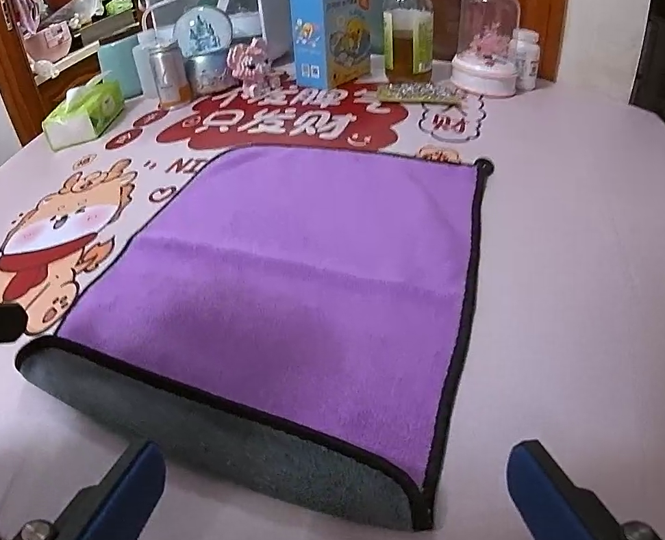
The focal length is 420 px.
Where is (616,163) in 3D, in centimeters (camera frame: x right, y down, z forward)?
(35.7, -14.6, 43.2)

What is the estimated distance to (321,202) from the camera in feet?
1.206

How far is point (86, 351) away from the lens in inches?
9.38

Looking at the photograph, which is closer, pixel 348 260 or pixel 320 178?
pixel 348 260

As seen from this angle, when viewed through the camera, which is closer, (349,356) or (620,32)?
(349,356)

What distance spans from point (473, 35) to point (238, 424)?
61.9 centimetres

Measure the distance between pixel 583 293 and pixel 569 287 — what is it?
0.013m

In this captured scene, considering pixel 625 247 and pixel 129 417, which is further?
pixel 625 247

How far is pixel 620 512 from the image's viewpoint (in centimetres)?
16.3

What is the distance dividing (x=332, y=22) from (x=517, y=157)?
0.323m

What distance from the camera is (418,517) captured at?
0.166 metres

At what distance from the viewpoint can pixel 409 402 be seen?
0.226m

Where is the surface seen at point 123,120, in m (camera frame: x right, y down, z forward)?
(-0.348, -0.261, 0.613)

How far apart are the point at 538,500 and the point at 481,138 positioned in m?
0.453

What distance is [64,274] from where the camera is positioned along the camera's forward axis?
338 mm

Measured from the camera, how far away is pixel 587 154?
44.5 centimetres

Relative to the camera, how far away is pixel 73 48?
1.378 m

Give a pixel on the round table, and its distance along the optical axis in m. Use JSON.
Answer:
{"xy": [643, 330], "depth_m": 0.250}
